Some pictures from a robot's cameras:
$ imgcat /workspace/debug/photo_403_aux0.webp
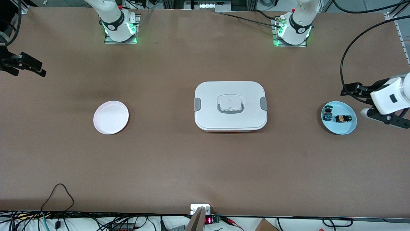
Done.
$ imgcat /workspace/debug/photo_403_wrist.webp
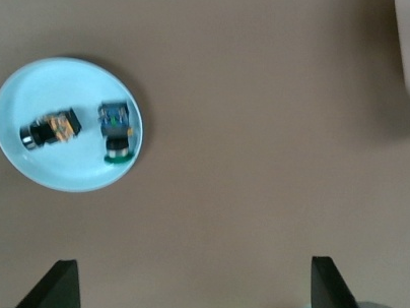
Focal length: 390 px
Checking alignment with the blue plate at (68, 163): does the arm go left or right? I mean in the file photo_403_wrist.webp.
Left.
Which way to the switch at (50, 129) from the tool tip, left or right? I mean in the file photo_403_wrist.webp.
Left.
